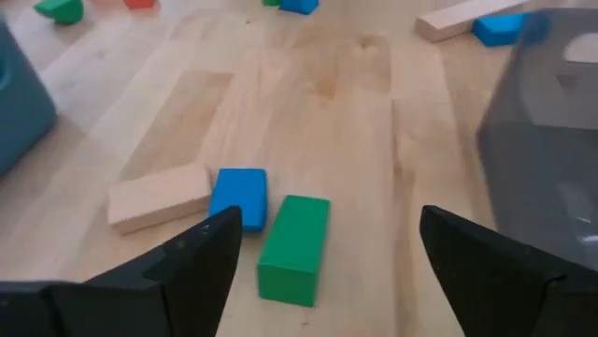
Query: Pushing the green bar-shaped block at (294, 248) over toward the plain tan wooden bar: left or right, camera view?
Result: Left.
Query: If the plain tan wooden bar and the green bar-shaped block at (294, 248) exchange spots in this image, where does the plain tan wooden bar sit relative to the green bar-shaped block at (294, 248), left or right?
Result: Right.
